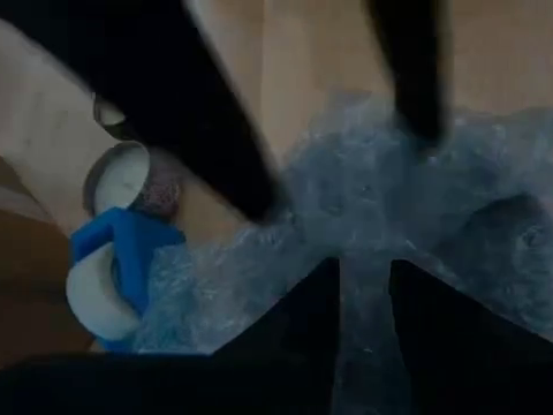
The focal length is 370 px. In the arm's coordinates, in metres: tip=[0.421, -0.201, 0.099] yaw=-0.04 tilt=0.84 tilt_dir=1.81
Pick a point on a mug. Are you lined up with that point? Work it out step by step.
Mug: at (510, 254)
Spot straight below the gripper: (404, 322)
Gap right in the picture ≈ 0.052 m
Gap up in the picture ≈ 0.025 m
Picture right, in the arm's axes = (cos(yaw), sin(yaw)) = (cos(-0.04), sin(-0.04)) = (0.999, -0.040)
Picture up, in the arm's axes = (-sin(yaw), cos(yaw)) = (0.040, 0.999)
Move = gap right × picture right + gap up × picture up = 0.052 × (0.999, -0.040) + 0.025 × (0.040, 0.999) = (0.053, 0.023) m
Target = tip + move = (0.421, -0.201) + (0.053, 0.023) = (0.474, -0.178) m
Distance to move = √(0.053² + 0.023²) = 0.058 m
Lined up (within 0.02 m)? 0.058 ≥ 0.02, so no
